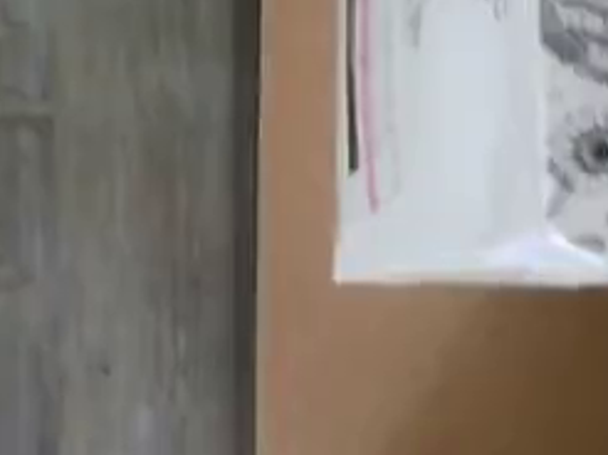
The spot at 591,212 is 184 mm above the shelf.
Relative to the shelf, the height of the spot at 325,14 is 0 mm.
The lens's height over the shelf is 390 mm.
